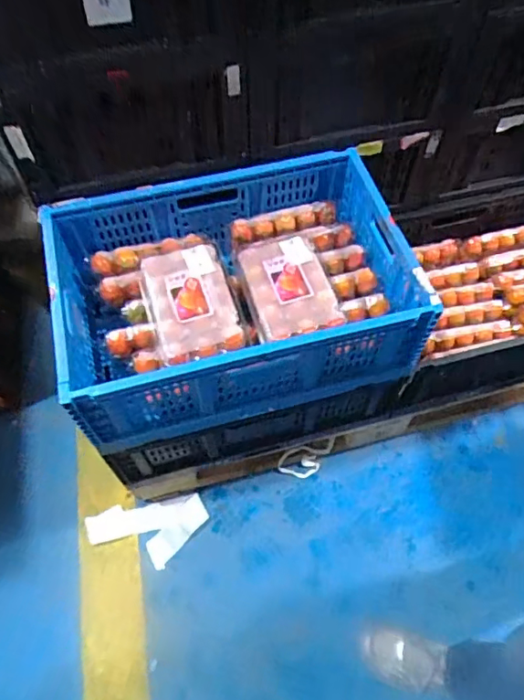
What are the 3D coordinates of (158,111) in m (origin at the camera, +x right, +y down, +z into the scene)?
(-0.159, -0.364, 0.807)

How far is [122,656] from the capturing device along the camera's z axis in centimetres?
104.8

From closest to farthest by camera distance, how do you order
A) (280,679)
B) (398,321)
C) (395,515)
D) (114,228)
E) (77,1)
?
(77,1)
(398,321)
(114,228)
(280,679)
(395,515)

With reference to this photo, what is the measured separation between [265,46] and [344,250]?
0.353 metres

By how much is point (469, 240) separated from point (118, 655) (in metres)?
1.165

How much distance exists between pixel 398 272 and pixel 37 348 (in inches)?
41.42

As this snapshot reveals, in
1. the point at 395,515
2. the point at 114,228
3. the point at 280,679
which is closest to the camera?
the point at 114,228

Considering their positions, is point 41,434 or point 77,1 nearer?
point 77,1

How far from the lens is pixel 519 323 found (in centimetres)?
113.0

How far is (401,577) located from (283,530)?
27.0cm

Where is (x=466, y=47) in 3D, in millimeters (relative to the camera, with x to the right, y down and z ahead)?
(331, -490, 855)

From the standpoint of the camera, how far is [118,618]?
1.074 m

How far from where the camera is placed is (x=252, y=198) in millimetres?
973

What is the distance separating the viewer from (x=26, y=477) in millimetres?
1237

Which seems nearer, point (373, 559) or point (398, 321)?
point (398, 321)

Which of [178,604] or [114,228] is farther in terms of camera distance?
[178,604]

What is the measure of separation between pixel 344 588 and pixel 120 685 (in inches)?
19.26

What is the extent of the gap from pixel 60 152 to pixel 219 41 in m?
0.296

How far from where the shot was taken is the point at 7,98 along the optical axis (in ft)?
2.443

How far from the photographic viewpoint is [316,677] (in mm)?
1058

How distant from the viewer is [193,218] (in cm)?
97.6

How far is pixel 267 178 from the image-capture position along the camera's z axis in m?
0.949

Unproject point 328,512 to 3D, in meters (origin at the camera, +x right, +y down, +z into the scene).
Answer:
(0.152, 0.372, 1.208)
